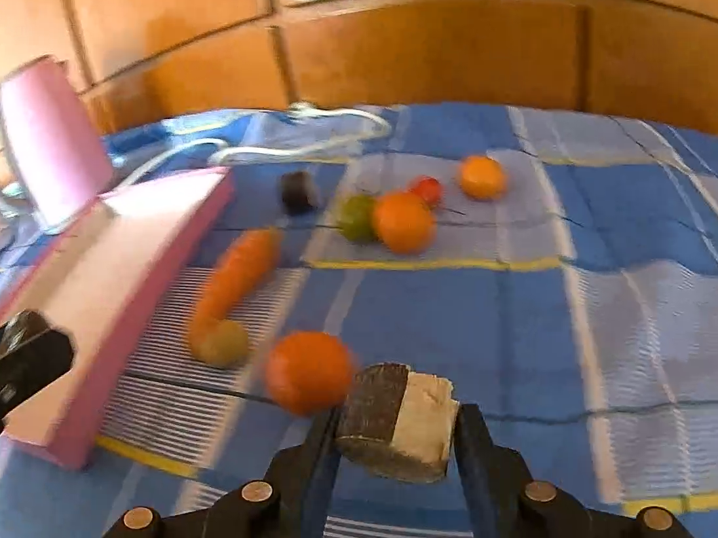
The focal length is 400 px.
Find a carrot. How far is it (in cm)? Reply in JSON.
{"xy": [247, 262], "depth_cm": 24.1}
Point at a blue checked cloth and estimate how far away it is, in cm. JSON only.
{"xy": [658, 321], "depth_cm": 18.2}
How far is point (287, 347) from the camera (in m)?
0.167
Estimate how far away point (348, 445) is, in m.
0.098
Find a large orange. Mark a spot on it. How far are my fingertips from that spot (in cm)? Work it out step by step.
Where the fingertips would meet: at (398, 417), depth ~ 12.9 cm
Large orange: at (308, 365), depth ~ 16.2 cm
Ahead = object depth - fingertip depth = 16.2 - 12.9 = 3.3 cm
Right of the fingertips ~ -3.7 cm
Down from the fingertips ~ -1.2 cm
Distance = sqrt(ahead**2 + right**2 + down**2) = sqrt(3.3**2 + (-3.7)**2 + (-1.2)**2) = 5.1 cm
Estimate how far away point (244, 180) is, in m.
0.374
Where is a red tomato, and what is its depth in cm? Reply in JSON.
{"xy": [429, 188], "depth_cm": 28.4}
